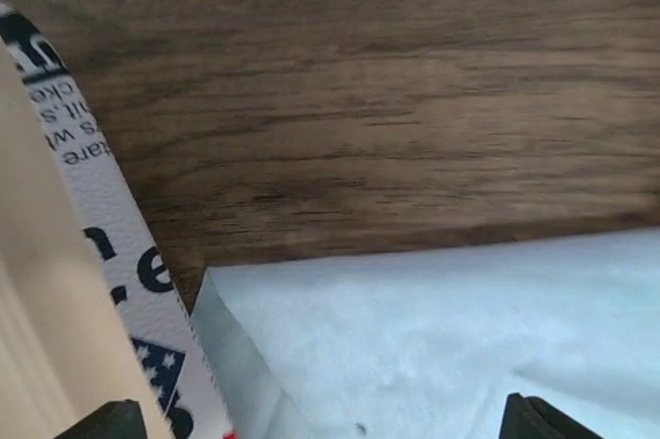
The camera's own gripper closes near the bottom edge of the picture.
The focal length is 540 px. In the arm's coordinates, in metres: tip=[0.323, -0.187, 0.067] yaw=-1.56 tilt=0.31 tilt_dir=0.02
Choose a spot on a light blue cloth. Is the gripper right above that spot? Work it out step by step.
Light blue cloth: at (365, 370)
Spot straight below the gripper: (324, 336)
Error right in the image ≈ 0.011 m
Error up in the image ≈ -0.010 m
Image right, in the arm's axes = (cos(yaw), sin(yaw)) = (cos(-1.56), sin(-1.56)) = (0.011, -1.000)
Image up, in the arm's axes = (-sin(yaw), cos(yaw)) = (1.000, 0.011)
Move = error right × image right + error up × image up = 0.011 × (0.011, -1.000) + (-0.010) × (1.000, 0.011) = (-0.010, -0.011) m
New position = tip + move = (0.323, -0.187) + (-0.010, -0.011) = (0.313, -0.198) m
Distance to move = √((-0.010)² + (-0.011)²) = 0.015 m
Lined up (within 0.02 m)? 0.015 < 0.02, so yes
